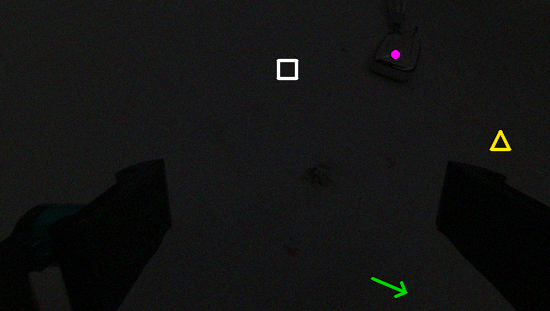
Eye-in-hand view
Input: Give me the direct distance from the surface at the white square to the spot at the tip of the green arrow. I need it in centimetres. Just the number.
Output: 19.5
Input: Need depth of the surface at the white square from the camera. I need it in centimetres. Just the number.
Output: 25.6
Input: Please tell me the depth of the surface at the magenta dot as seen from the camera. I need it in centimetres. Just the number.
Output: 26.1
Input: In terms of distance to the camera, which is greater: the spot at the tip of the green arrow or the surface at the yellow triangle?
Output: surface at the yellow triangle
